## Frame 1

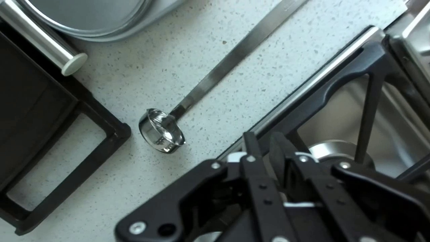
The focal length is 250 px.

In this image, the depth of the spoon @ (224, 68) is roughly 0.29 m.
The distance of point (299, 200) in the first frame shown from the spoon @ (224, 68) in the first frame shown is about 0.20 m.
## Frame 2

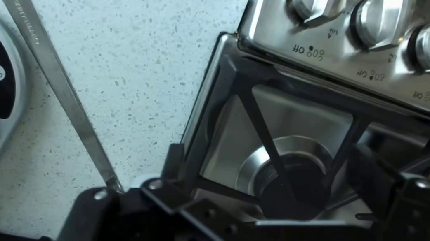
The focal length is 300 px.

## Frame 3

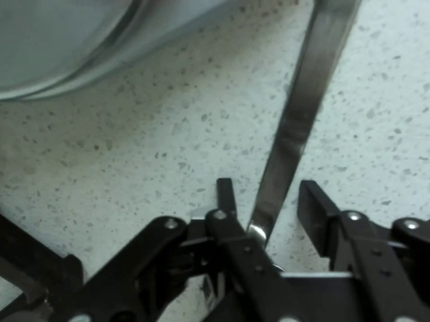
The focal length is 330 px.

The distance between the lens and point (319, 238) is 0.14 m.
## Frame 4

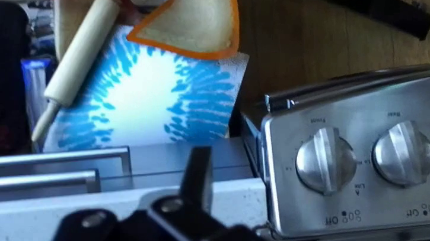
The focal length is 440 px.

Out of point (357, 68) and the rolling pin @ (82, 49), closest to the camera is the rolling pin @ (82, 49).
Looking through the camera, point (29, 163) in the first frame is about 0.31 m away.
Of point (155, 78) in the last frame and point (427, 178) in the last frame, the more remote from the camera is point (155, 78) in the last frame.
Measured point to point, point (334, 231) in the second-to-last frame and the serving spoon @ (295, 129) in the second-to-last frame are 0.05 m apart.
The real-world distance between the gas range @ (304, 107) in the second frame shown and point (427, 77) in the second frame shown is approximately 0.12 m.
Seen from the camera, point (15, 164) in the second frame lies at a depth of 0.31 m.
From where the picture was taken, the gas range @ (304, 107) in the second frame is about 0.33 m away.
